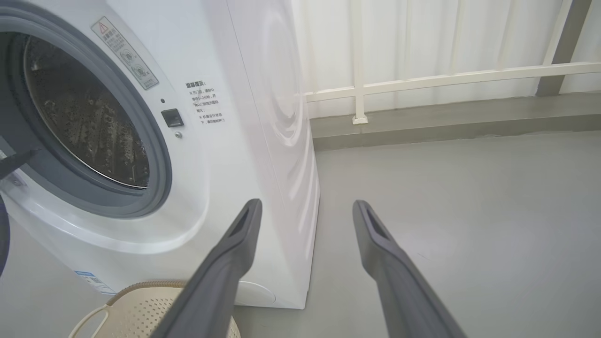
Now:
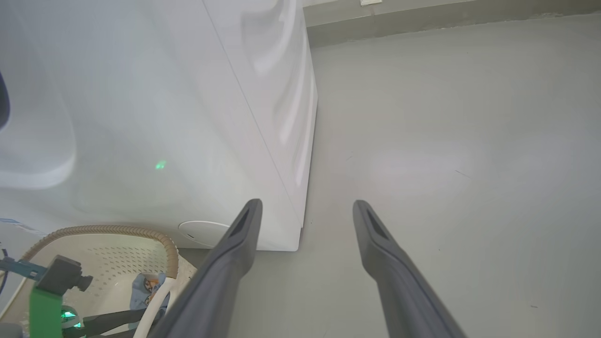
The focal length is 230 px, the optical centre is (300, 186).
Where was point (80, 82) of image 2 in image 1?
[218, 210]
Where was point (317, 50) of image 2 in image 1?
[320, 153]
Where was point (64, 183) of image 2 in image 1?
[166, 252]
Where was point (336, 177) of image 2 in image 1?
[333, 254]
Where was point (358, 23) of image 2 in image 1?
[350, 137]
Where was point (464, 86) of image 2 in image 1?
[426, 189]
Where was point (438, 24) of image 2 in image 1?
[409, 140]
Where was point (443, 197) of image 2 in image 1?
hidden
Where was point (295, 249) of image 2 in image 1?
[302, 307]
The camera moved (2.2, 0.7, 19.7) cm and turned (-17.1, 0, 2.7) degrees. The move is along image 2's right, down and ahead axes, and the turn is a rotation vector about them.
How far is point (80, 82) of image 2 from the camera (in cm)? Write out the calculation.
Same point in image 1: (218, 210)
Lens distortion: too large to triangulate
Estimated depth ≈ 14.7 cm
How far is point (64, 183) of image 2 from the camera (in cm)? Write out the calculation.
Same point in image 1: (166, 252)
Lens distortion: too large to triangulate
Estimated depth ≈ 25.8 cm
